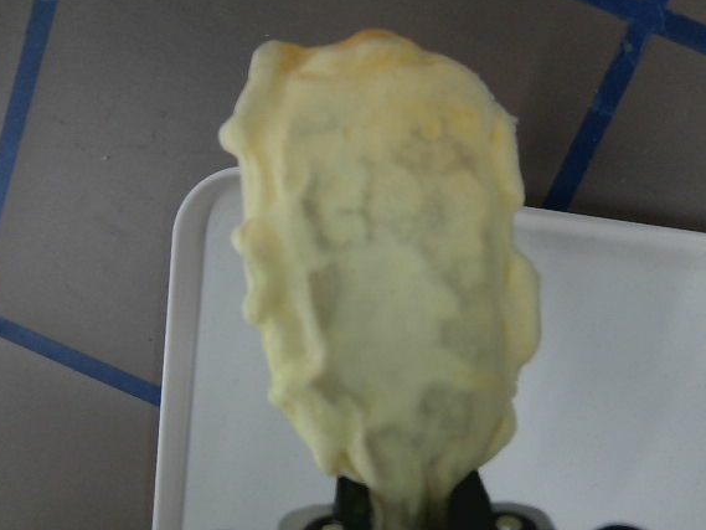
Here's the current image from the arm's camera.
For this image, is the camera closer to pixel (660,161) or not, when compared with pixel (246,104)? True or false?
false
For this image, is the camera closer to pixel (540,248) or not, when compared with pixel (101,356)? True or false?
true
distance from pixel (246,104) to pixel (101,356) in centimetres? Just the number.
20.2
